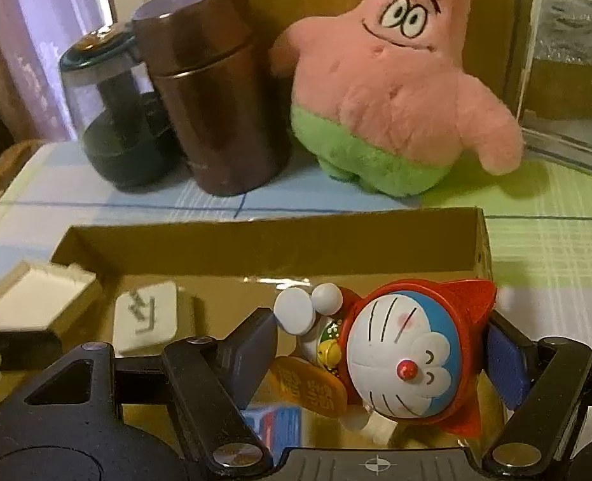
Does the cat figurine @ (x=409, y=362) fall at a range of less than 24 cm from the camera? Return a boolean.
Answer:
True
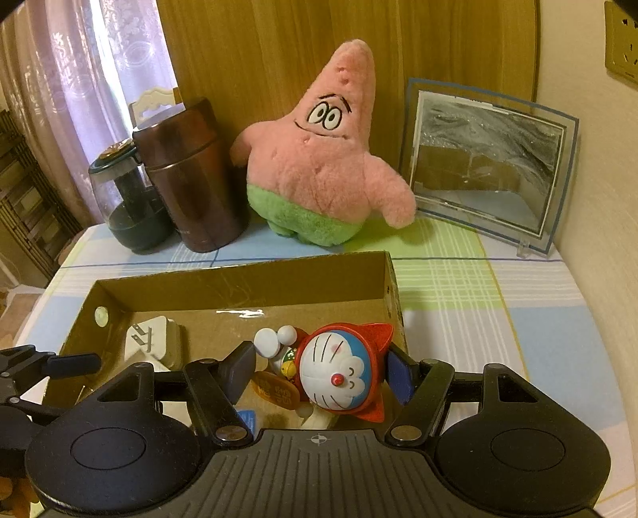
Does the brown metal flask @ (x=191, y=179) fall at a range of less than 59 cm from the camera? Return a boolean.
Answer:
True
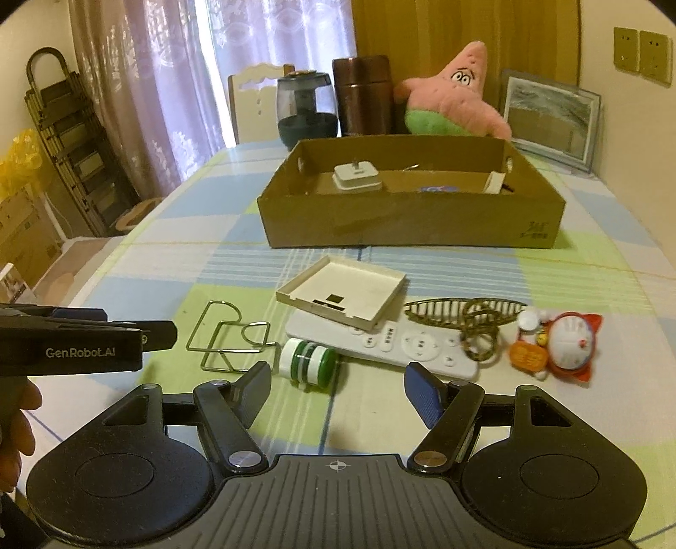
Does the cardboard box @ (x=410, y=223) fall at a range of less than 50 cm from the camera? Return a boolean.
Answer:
True
